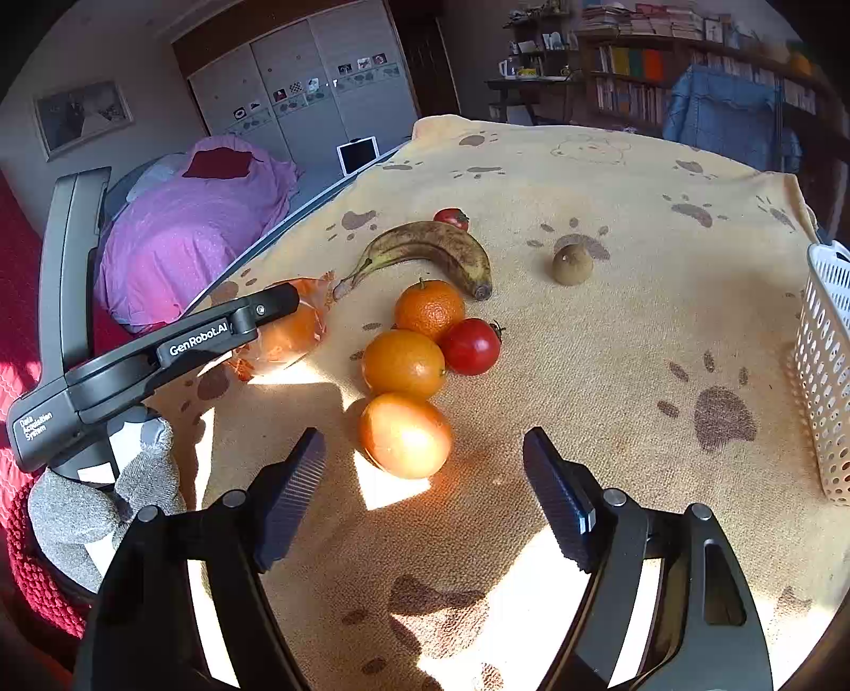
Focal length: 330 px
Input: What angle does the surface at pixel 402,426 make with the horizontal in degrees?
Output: About 21 deg
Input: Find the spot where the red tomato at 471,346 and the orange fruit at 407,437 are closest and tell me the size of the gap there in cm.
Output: About 3.4 cm
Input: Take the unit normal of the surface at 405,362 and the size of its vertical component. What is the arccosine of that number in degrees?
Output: About 28 deg
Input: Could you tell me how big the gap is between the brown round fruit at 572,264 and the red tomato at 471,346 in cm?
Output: About 6.4 cm
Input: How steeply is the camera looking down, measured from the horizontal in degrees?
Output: About 47 deg
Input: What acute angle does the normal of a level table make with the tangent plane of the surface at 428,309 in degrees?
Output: About 60 deg
